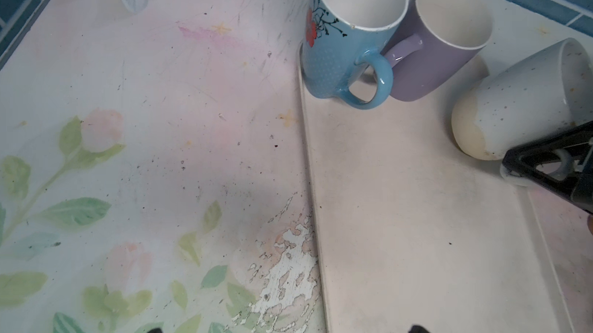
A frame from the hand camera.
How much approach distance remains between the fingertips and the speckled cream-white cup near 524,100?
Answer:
about 174 mm
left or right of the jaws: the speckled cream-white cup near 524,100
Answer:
right
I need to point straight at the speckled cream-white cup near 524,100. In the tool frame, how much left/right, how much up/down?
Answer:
right by 219 mm, then up by 55 mm
